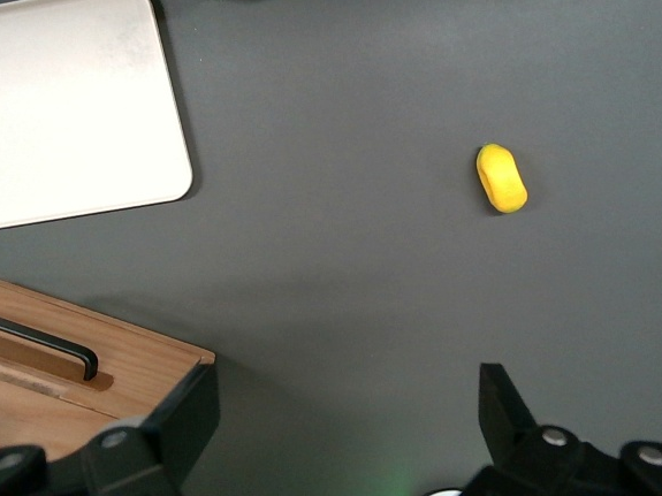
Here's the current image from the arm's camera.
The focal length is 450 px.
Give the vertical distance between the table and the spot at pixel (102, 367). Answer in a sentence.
Its height is 8.0 cm.
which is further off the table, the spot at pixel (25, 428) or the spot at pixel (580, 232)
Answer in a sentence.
It's the spot at pixel (25, 428).
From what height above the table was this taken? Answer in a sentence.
It's 55.5 cm up.
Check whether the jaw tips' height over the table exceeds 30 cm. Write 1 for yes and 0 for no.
1.
